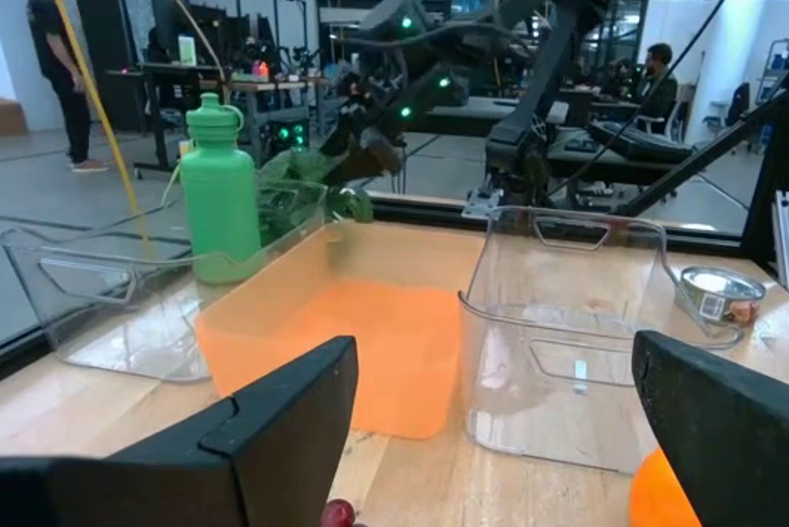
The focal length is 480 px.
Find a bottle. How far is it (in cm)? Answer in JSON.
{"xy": [218, 183], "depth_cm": 48.6}
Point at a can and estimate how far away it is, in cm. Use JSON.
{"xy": [727, 294], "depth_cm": 49.8}
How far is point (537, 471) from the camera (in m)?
0.310
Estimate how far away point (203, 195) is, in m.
0.487
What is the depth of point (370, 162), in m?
0.560
